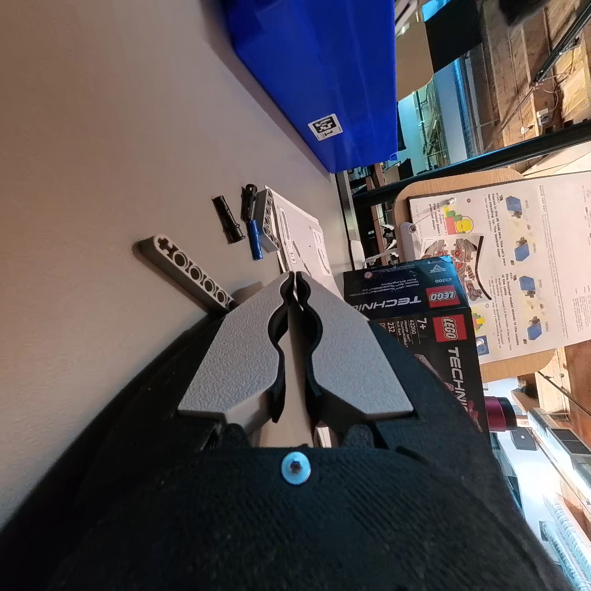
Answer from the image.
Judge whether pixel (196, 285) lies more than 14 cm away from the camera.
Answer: no
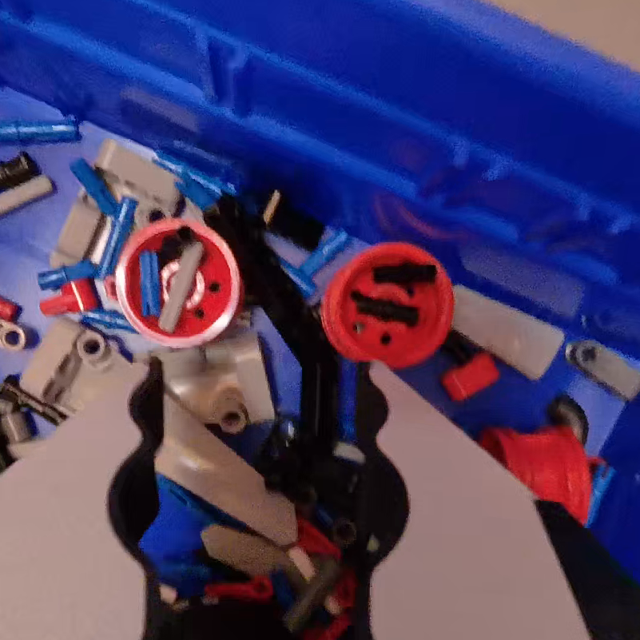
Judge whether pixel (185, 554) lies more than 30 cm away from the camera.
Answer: no
